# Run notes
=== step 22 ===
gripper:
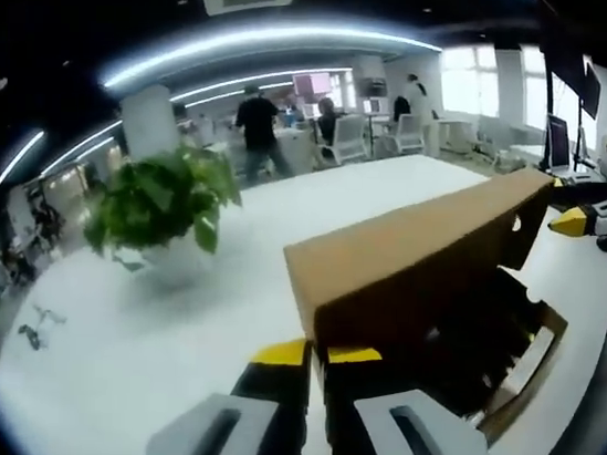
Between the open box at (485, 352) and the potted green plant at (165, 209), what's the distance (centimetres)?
47.7 centimeters
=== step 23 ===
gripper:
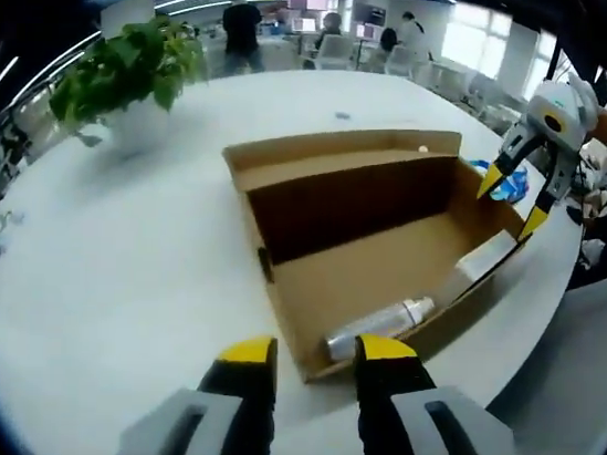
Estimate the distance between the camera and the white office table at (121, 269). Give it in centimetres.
23.0 centimeters
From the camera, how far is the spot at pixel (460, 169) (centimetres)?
26.6 centimeters
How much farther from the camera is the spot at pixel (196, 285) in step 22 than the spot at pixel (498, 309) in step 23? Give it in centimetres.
26.9 centimeters
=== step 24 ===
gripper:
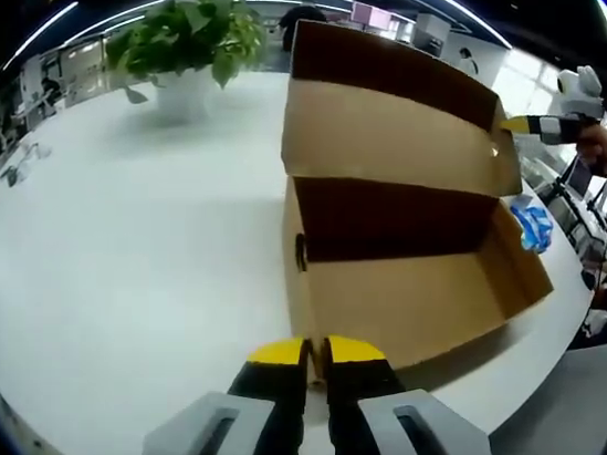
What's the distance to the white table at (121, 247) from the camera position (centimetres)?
21.6 centimeters
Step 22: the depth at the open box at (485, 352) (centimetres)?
18.4 centimeters
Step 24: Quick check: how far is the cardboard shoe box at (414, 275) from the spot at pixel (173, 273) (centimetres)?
25.2 centimeters
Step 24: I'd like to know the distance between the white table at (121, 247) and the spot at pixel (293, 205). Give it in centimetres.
22.3 centimeters
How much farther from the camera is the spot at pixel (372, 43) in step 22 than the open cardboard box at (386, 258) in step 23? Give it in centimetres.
375.4 centimeters
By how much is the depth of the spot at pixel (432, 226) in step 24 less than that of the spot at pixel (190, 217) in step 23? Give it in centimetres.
4.6 centimeters
